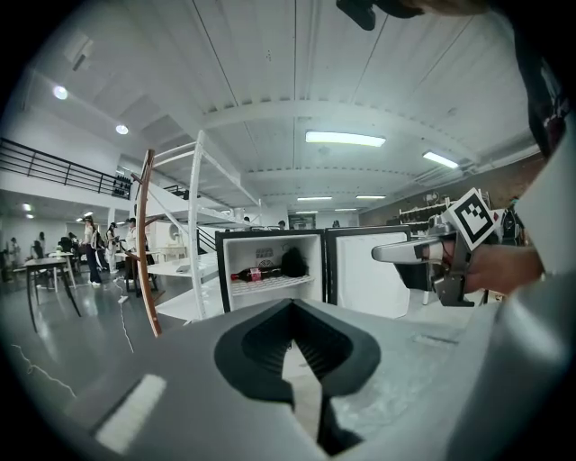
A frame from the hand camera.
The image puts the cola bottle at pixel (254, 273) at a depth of 1.9 ft.
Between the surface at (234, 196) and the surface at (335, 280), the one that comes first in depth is the surface at (335, 280).
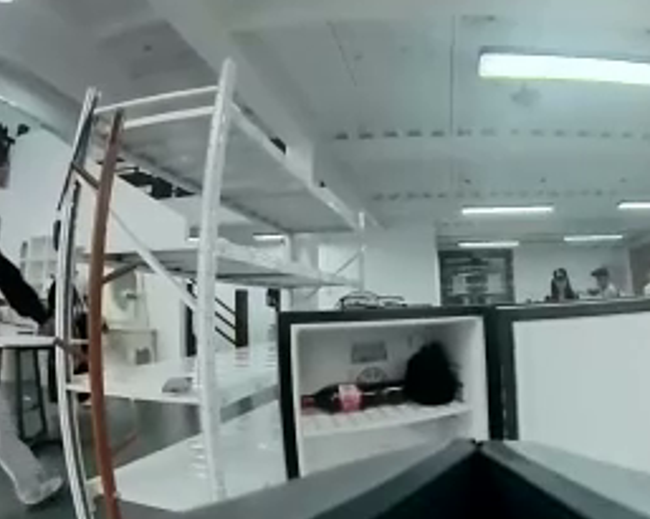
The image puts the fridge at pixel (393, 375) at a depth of 2.9 ft.
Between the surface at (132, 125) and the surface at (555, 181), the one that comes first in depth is the surface at (132, 125).
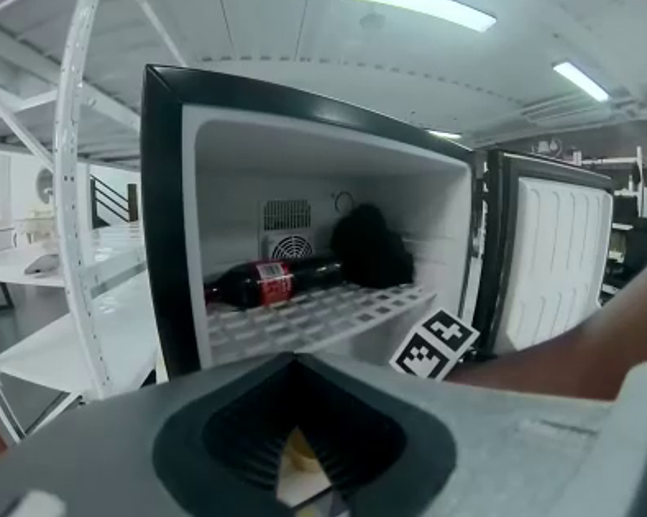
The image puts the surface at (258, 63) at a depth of 7.8 ft.
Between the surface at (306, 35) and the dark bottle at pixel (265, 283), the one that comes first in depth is the dark bottle at pixel (265, 283).
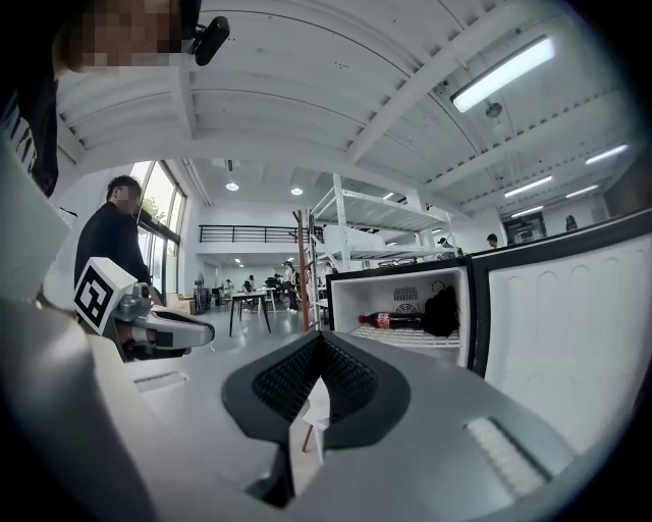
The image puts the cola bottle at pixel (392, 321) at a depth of 1.6 ft.
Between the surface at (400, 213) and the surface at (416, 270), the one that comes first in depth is the surface at (416, 270).
